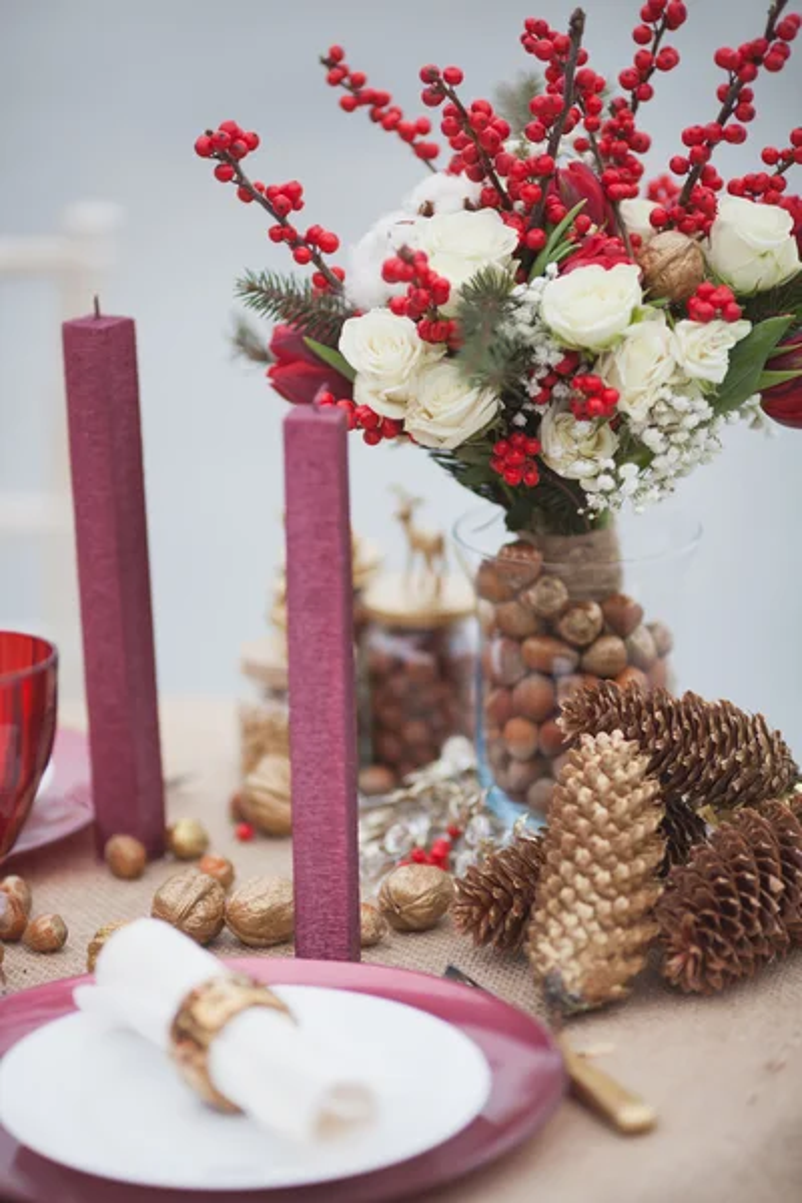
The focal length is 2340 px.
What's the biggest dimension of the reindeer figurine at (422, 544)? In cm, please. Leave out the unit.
7.2
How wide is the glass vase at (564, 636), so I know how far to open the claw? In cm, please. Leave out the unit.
12.7
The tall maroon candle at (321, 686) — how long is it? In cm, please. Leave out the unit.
23.7
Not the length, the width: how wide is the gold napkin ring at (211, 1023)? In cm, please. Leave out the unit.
4.6
